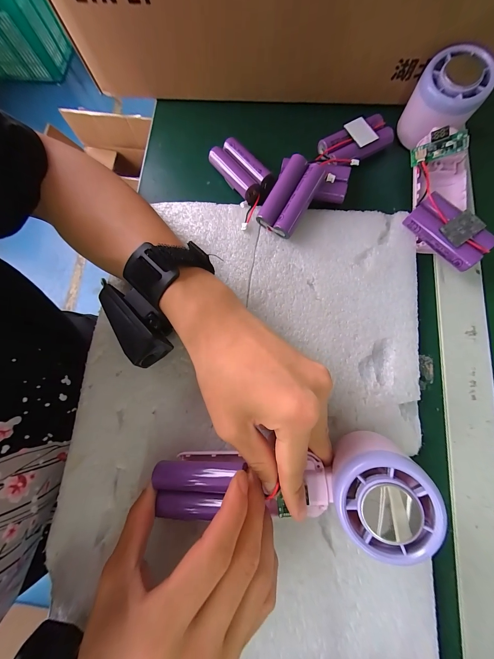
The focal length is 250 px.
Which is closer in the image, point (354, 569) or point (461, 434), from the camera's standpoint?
point (354, 569)

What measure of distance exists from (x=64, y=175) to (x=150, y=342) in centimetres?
15.3

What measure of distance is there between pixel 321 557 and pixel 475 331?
0.223 m

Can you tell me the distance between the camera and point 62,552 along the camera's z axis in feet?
0.625

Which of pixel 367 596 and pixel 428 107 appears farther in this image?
pixel 428 107

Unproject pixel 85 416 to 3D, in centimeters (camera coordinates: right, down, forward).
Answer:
(-13.6, 7.3, 20.9)

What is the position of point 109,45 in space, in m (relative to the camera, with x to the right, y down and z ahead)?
(-0.136, -0.280, 0.242)

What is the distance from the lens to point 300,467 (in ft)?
0.469

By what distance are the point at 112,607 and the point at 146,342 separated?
0.478ft

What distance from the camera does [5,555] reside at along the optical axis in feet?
0.558

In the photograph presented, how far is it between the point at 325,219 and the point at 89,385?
0.863 feet

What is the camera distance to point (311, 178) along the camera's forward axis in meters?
0.221

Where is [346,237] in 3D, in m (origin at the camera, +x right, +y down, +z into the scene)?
(0.093, -0.086, 0.229)

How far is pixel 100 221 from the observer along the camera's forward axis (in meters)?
0.191

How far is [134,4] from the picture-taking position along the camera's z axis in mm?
206

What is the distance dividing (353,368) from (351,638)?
182mm

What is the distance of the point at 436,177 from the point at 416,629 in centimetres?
36.1

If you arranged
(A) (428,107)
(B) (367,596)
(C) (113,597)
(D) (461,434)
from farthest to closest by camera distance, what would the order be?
(A) (428,107) > (D) (461,434) > (B) (367,596) > (C) (113,597)

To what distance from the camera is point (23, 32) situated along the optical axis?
1.049 m

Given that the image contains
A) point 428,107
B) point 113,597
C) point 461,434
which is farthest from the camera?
point 428,107

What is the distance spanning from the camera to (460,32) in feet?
0.710

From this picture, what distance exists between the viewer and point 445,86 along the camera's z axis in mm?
207
